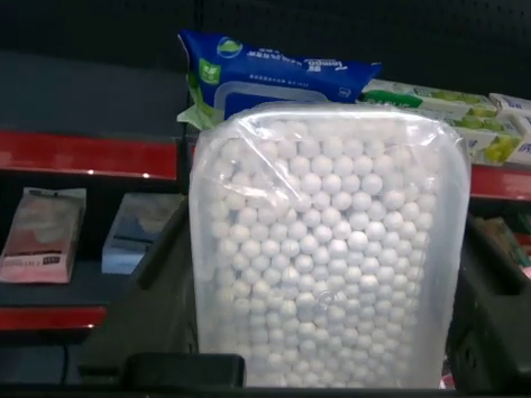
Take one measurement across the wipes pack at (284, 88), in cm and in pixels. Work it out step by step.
Actual size ≈ 17.1 cm
Edge pixels: (187, 78), (356, 97)
Apparent size = √((356 − 187)² + (97 − 78)²) = 170 px
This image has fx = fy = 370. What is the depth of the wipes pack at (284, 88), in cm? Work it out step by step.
Depth = focal length × actual size / apparent size = 370 × 17.1 / 170 = 37.2 cm
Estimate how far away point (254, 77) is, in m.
0.358
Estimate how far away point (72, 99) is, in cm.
42.3
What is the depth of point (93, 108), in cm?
42.0
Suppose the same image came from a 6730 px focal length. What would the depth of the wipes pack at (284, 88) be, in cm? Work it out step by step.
Depth = focal length × actual size / apparent size = 6730 × 17.1 / 170 = 677.0 cm
